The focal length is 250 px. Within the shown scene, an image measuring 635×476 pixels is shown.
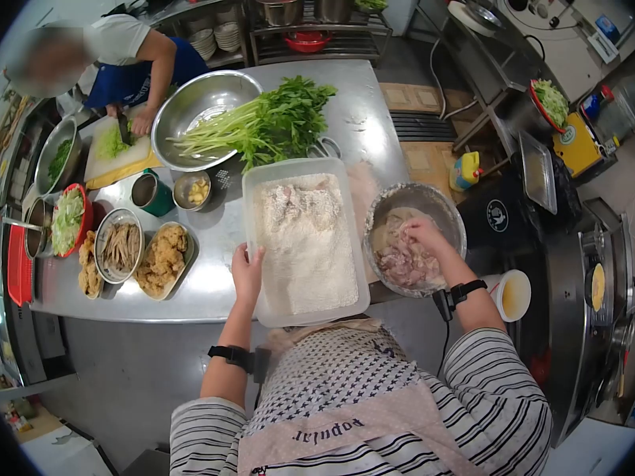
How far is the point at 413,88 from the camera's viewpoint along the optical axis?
5.328 feet

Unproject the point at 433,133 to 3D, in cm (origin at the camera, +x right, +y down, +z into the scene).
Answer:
(88.7, -80.3, 160.7)

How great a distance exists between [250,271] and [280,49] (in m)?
1.986

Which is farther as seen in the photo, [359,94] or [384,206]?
[359,94]

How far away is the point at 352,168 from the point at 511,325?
67.88 inches

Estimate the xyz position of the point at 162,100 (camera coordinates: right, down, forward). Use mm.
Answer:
(-543, -469, 623)

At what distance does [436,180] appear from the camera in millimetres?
1524

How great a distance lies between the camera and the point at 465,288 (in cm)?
40.8

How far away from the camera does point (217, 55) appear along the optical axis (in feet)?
4.919

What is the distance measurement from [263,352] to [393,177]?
1.866ft

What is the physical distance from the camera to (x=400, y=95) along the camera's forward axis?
1.611m

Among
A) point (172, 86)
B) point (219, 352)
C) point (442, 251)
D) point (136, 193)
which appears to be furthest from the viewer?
point (172, 86)

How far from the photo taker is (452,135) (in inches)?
63.54

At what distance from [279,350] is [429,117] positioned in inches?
75.27

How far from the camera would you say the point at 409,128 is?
5.289 feet

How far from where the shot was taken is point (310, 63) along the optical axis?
0.741 metres

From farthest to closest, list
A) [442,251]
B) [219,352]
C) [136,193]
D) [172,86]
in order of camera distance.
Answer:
[172,86]
[136,193]
[442,251]
[219,352]

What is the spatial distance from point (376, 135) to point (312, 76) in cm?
33.3

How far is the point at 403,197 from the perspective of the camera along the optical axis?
61.6 cm

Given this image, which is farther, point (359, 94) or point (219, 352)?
point (359, 94)

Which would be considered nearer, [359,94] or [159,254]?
[159,254]

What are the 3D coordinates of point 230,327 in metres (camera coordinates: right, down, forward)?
(-0.158, 0.163, 0.404)

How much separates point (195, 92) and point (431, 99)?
1.811 metres
